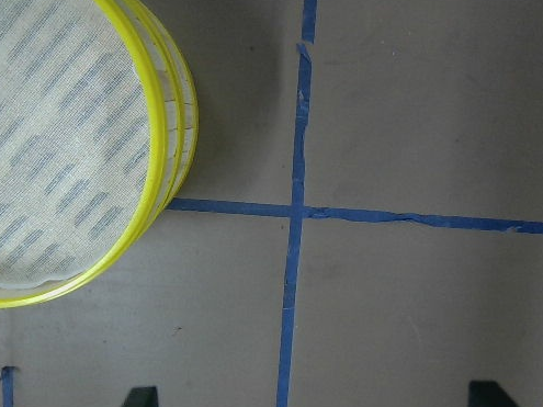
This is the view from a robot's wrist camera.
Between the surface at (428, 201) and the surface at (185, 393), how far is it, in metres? Approx. 0.267 m.
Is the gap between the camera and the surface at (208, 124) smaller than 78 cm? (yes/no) Yes.
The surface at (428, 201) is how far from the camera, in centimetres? Approx. 41.3 cm.
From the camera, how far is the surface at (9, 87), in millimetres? Approx. 320 mm.
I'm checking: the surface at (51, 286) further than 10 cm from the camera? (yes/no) Yes.
